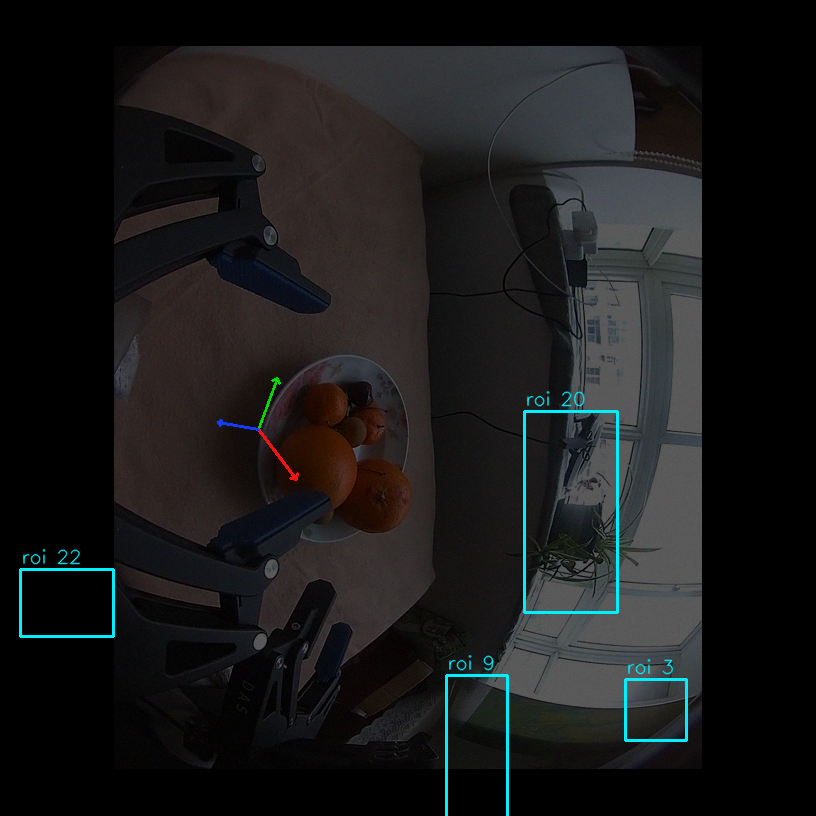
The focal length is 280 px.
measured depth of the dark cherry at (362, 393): 0.258 m.
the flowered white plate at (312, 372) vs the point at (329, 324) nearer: The flowered white plate at (312, 372).
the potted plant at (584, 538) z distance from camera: 0.424 m.
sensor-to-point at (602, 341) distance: 0.964 m.
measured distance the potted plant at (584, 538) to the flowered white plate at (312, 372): 0.575 m.
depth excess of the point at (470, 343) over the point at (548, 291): 0.097 m.
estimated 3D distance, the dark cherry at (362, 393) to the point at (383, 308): 0.119 m.
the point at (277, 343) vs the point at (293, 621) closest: The point at (293, 621).
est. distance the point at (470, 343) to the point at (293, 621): 0.484 m.
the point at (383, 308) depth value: 0.316 m.
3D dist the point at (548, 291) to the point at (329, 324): 0.364 m.
